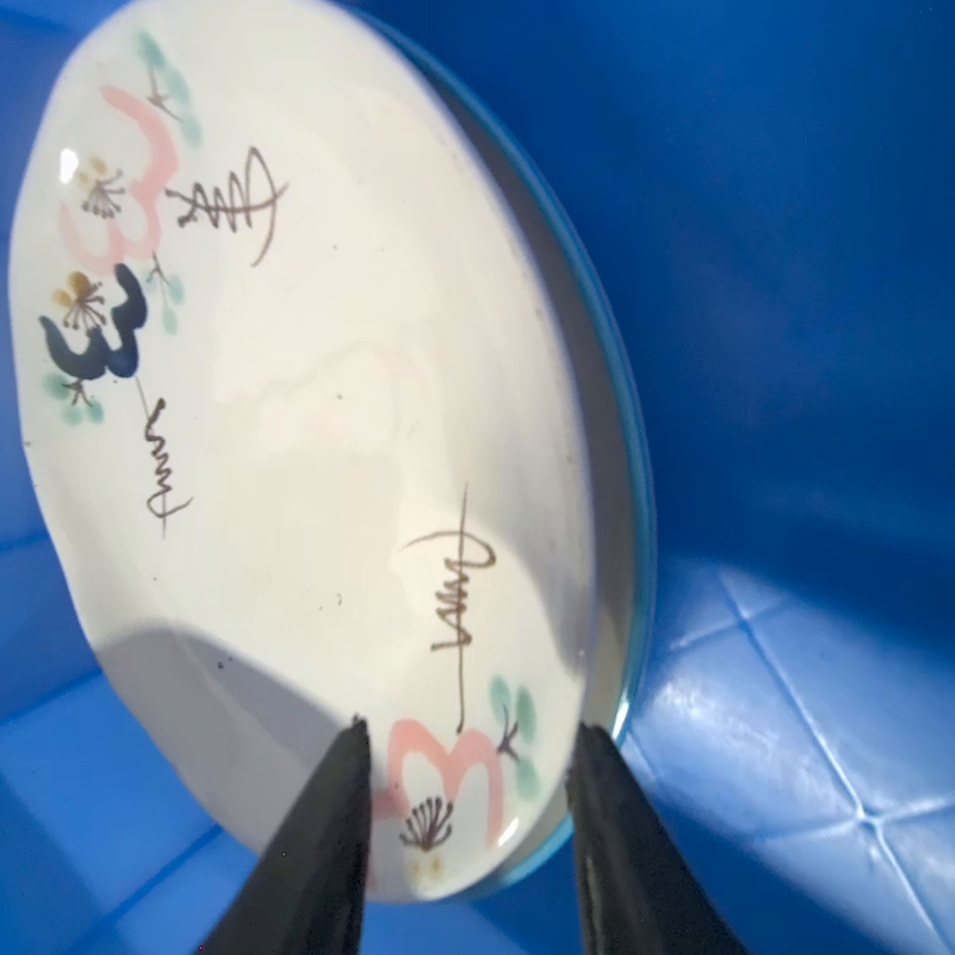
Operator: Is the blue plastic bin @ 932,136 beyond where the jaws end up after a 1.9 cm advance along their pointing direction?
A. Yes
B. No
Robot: A
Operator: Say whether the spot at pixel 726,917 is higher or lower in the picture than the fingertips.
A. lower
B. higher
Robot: A
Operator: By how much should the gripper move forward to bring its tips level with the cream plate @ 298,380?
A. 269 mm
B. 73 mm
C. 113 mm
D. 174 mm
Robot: B
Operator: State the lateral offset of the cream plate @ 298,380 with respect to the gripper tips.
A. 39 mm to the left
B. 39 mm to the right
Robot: A
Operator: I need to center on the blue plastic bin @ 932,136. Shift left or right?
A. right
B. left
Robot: A
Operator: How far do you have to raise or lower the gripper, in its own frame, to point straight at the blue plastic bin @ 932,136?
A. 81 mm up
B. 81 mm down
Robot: A
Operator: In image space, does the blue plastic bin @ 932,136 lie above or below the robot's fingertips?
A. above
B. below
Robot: A
